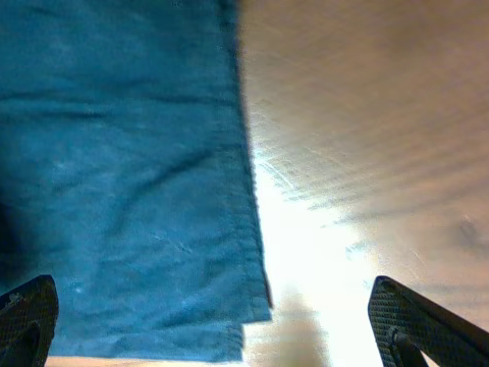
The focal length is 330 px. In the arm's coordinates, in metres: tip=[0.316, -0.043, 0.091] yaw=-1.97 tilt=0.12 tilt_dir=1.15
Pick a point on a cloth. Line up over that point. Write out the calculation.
Cloth: pixel (70, 171)
Where the gripper would land: (235, 167)
Offset right in the picture ≈ -0.104 m
Offset up in the picture ≈ -0.009 m
Picture right, in the arm's axes = (cos(yaw), sin(yaw)) = (cos(-1.97), sin(-1.97)) = (-0.389, -0.921)
Picture up, in the arm's axes = (-sin(yaw), cos(yaw)) = (0.921, -0.389)
Move = offset right × picture right + offset up × picture up = -0.104 × (-0.389, -0.921) + (-0.009) × (0.921, -0.389) = (0.032, 0.099) m
Goal = tip + move = (0.316, -0.043) + (0.032, 0.099) = (0.348, 0.056) m
Distance to move = √(0.032² + 0.099²) = 0.104 m
Lined up before moving (within 0.02 m)? 0.104 ≥ 0.02, so no
